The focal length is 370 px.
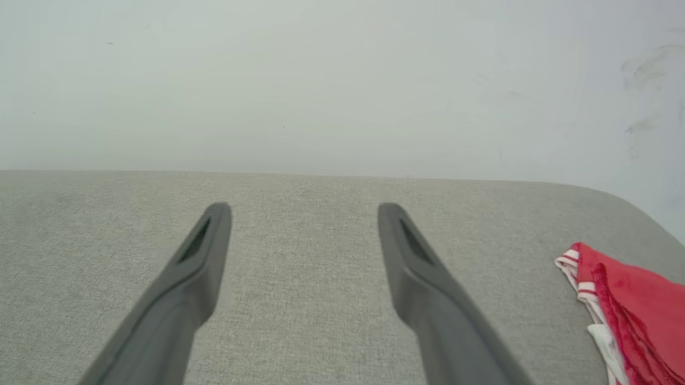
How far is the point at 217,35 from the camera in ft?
1.862

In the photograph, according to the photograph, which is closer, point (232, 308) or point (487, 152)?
point (232, 308)

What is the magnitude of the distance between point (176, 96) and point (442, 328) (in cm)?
65.8

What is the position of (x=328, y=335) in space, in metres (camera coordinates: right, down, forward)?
(-0.011, 0.104, 0.271)

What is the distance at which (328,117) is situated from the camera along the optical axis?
0.629 meters

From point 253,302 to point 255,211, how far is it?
13.6 centimetres

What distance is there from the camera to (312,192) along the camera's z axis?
456mm

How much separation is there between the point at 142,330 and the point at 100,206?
431mm

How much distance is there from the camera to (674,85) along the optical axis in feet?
1.941

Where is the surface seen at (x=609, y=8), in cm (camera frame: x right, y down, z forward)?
(37.0, -25.6, 54.2)

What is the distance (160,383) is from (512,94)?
64.8cm

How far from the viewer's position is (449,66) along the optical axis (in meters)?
0.587

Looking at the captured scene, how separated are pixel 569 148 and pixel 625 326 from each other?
444 millimetres

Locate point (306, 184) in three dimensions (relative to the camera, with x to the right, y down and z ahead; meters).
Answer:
(-0.047, -0.010, 0.478)

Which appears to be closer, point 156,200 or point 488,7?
point 156,200

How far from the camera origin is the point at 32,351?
24.4 centimetres

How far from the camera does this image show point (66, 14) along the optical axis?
55.8 cm

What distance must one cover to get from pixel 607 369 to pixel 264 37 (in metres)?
0.561

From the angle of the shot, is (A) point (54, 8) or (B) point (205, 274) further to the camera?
(A) point (54, 8)

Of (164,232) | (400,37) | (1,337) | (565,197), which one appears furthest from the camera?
(400,37)

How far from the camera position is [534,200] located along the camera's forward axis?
0.457 m

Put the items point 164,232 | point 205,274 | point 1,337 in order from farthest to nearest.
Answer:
1. point 164,232
2. point 1,337
3. point 205,274

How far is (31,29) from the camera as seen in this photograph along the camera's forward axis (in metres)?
0.570
